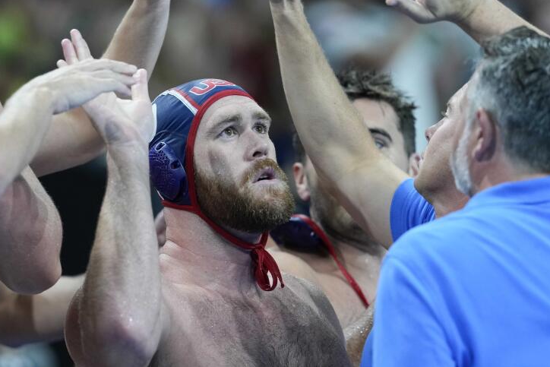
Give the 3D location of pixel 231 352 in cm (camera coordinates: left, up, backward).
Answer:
(13, -50, -679)

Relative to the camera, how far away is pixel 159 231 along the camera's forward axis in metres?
8.57

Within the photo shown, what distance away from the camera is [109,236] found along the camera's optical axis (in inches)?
236

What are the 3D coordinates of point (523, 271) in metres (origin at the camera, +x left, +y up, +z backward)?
(-0.54, -0.19, -4.91)

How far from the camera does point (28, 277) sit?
6.30 metres

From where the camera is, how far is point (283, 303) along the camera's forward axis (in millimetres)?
7292

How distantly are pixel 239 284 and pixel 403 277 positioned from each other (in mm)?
2439

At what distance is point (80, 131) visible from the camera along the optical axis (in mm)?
6864

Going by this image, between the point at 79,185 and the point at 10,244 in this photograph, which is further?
the point at 79,185

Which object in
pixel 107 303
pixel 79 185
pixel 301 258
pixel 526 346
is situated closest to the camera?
pixel 526 346

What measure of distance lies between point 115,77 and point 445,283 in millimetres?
1373

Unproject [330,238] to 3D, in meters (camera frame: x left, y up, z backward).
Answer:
(-0.22, -0.22, -9.15)

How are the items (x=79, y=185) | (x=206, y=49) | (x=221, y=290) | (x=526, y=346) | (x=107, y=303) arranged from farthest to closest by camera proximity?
1. (x=206, y=49)
2. (x=79, y=185)
3. (x=221, y=290)
4. (x=107, y=303)
5. (x=526, y=346)

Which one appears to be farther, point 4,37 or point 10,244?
point 4,37

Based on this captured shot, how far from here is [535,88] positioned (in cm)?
517

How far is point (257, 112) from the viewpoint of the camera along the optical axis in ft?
24.6

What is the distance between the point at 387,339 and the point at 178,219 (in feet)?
8.29

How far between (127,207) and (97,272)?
0.19 m

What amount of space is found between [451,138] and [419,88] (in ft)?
28.1

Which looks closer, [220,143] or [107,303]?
[107,303]

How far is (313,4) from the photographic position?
55.0 feet

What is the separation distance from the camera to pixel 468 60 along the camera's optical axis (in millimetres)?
7768

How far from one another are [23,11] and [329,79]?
747 centimetres
